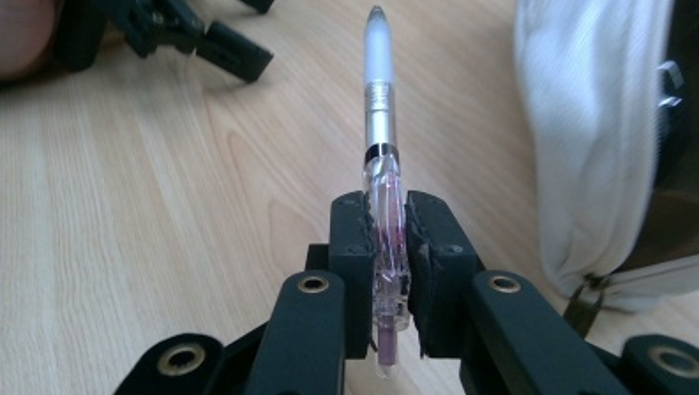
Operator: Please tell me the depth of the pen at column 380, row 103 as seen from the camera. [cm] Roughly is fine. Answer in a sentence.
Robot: In this image, the depth of the pen at column 380, row 103 is roughly 12 centimeters.
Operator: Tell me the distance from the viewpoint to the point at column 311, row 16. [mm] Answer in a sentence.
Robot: The camera is separated from the point at column 311, row 16 by 291 millimeters.
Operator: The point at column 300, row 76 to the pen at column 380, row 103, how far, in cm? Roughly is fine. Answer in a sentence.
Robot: The Euclidean distance from the point at column 300, row 76 to the pen at column 380, row 103 measures 14 centimeters.
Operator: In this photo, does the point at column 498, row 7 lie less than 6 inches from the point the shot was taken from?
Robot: no
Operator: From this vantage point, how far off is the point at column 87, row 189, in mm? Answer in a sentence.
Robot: The camera sees the point at column 87, row 189 at a depth of 205 millimeters.
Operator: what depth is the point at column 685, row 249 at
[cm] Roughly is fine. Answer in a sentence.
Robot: The distance from the camera to the point at column 685, row 249 is 11 centimeters.
